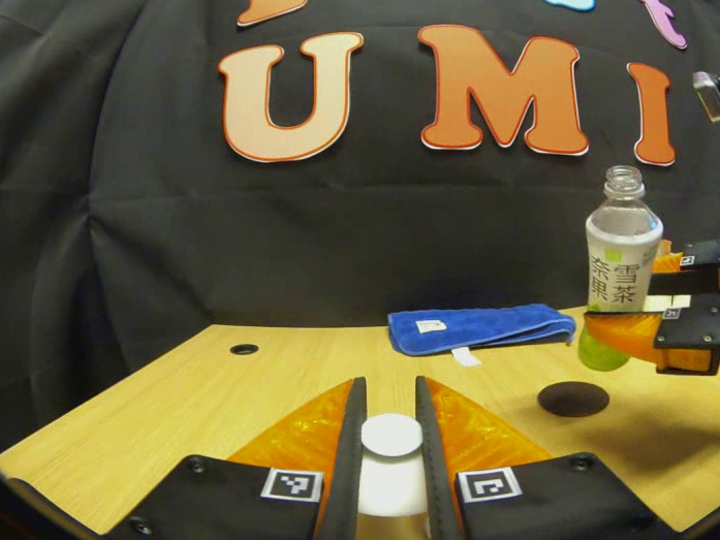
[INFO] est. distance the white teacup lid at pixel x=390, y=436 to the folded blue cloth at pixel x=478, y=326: 519 millimeters
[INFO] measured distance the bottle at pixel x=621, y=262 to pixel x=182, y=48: 940 millimeters
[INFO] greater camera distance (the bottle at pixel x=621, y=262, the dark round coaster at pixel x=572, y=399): the dark round coaster
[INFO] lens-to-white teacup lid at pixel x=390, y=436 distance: 106 millimeters
